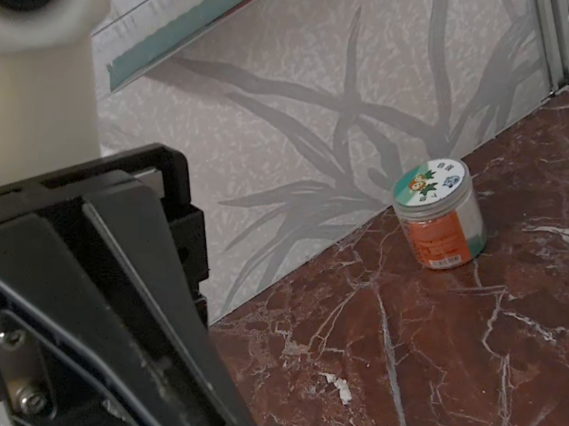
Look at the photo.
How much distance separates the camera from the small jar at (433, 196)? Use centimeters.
52.9 centimeters
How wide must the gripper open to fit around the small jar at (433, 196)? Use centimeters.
7.9 centimeters
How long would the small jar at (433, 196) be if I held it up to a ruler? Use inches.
4.5 inches
